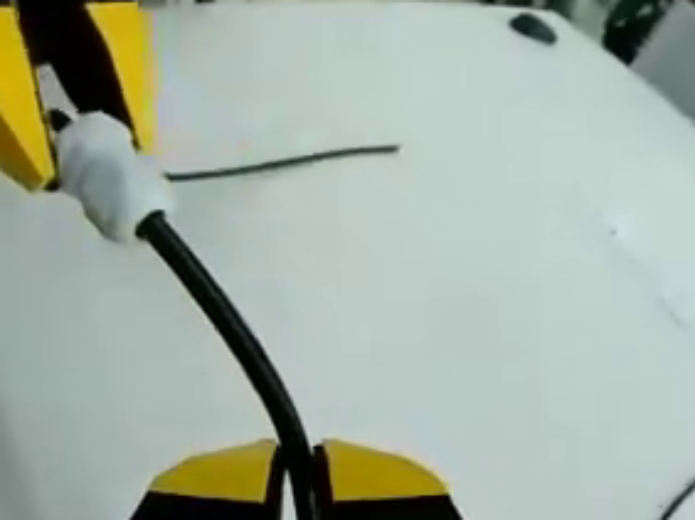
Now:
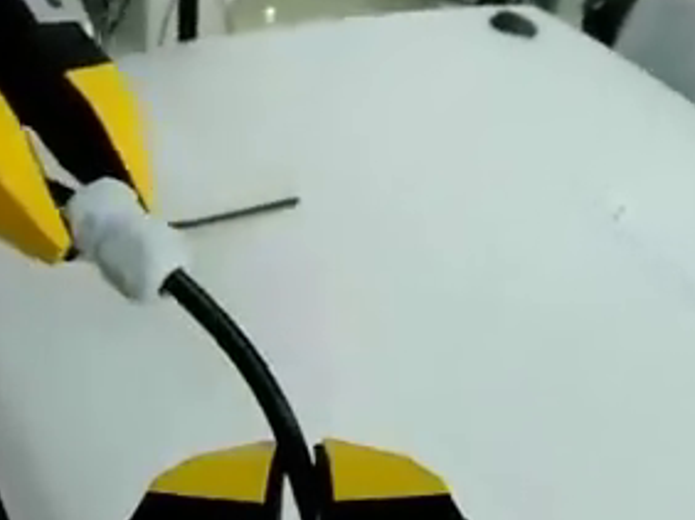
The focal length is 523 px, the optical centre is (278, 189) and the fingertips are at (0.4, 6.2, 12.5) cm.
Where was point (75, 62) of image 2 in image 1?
out of view
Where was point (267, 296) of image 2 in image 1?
[251, 259]
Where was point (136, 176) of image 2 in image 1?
[137, 118]
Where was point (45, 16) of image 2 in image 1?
out of view
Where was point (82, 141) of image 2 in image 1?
[89, 74]
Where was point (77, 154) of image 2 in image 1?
[82, 85]
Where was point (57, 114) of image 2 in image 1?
[70, 44]
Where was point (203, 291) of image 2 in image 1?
[184, 245]
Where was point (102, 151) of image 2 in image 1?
[107, 87]
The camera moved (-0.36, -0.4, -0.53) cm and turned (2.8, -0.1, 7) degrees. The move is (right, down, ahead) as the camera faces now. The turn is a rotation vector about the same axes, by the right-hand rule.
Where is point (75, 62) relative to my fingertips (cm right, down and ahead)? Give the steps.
Same point in image 1: out of view, so can't triangulate
Depth by eye ~ 13.5 cm
Right of the camera ~ -5.7 cm
Down from the camera ~ -3.5 cm
Offset = (right, down, depth) - fingertips = (-5.7, -3.5, 13.5) - (0.4, 6.2, 12.5) = (-6.1, -9.7, 1.0) cm
Is that point where the fingertips would close? no
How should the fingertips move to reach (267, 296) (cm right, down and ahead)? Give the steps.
Same point in image 1: (251, 259)
Lens distortion: small
Corrected for the turn = (251, 259) rotated by (-2.8, 0.1, -7) degrees = (262, 288)
Disparity in y = 288 - 296 = -8 px, too small to triangulate
Depth by eye ~ 36.0 cm
Right of the camera = (x - centre x) * depth / focal length = (267 - 278) * 36.0 / 523 = -0.8 cm
Down from the camera = (y - centre y) * depth / focal length = (296 - 189) * 36.0 / 523 = 7.4 cm
Offset = (right, down, depth) - fingertips = (-0.8, 7.4, 36.0) - (0.4, 6.2, 12.5) = (-1.2, 1.2, 23.5) cm
Is that point where the fingertips would close? no
